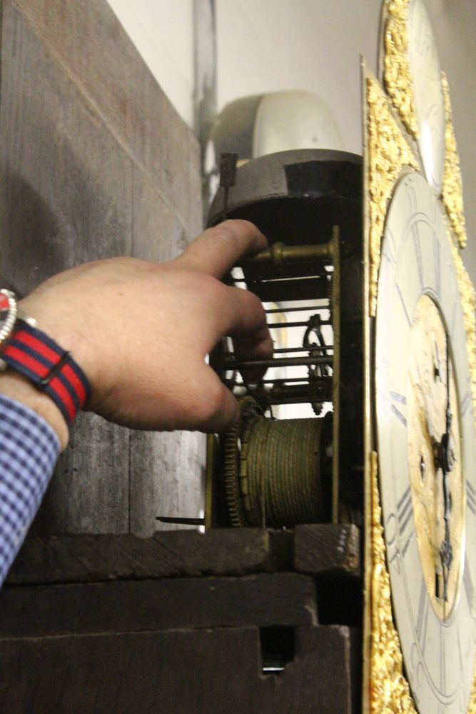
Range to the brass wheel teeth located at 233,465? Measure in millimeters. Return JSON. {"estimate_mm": 801}
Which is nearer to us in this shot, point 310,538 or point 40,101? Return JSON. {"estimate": "point 310,538"}
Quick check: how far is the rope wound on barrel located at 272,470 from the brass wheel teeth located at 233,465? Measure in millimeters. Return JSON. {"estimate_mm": 22}
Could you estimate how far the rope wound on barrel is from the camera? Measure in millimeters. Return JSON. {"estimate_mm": 794}
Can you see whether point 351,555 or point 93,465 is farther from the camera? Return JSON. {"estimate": "point 93,465"}
